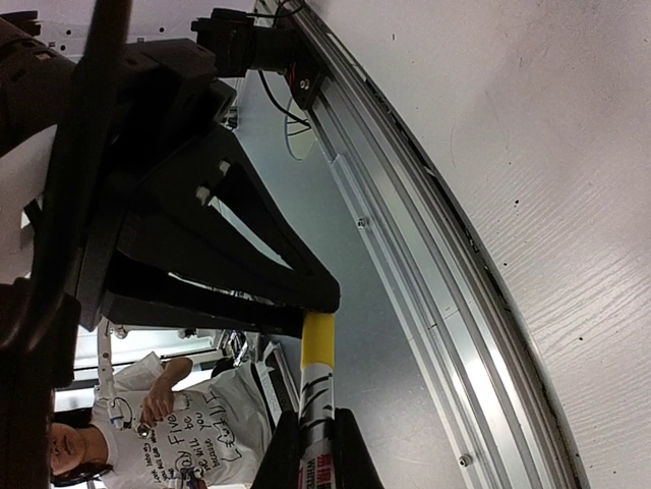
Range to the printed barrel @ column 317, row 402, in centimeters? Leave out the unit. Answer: 9.2
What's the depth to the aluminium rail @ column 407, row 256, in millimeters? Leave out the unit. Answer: 305
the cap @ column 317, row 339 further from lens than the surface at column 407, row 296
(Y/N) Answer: N
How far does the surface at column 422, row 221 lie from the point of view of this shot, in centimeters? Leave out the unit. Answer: 28.6
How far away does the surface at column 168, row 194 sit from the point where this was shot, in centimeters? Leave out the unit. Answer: 8.5
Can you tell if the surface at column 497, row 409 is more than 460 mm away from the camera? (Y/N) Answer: N
